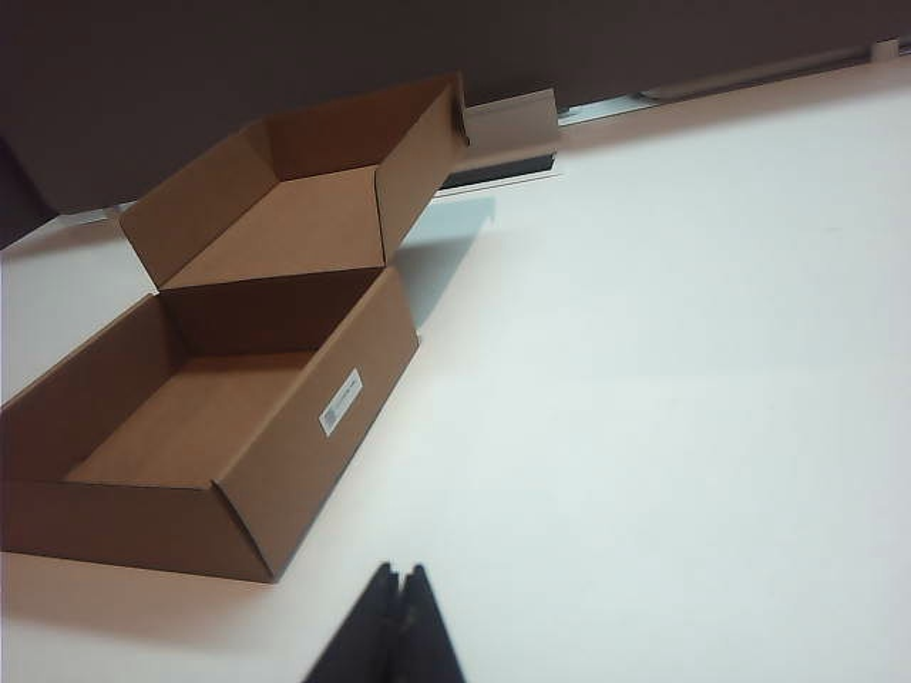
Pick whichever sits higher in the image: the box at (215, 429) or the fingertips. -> the box at (215, 429)
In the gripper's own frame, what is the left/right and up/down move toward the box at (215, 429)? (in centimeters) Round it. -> left by 15 centimeters, then down by 18 centimeters
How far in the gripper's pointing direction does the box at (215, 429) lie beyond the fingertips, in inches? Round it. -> around 10 inches
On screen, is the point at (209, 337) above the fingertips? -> yes
